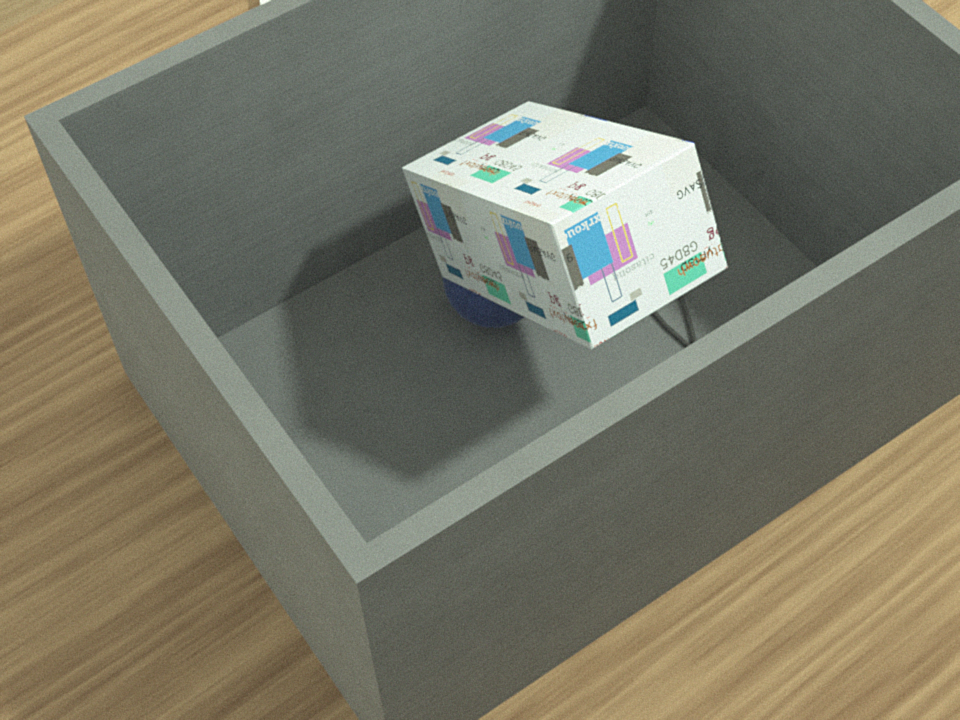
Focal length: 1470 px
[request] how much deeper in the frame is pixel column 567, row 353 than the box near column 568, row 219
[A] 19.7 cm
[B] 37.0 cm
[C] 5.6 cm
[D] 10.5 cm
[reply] A
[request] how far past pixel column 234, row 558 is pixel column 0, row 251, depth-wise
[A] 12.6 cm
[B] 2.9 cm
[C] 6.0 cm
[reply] A
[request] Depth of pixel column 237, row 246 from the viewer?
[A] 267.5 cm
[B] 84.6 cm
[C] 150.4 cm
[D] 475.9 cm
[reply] B
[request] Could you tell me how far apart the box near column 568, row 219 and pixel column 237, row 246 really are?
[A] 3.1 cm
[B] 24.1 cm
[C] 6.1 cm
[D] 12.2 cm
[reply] B
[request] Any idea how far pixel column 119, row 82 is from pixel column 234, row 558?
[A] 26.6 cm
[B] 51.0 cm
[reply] A
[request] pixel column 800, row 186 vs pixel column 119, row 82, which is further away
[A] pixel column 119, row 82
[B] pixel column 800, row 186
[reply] B
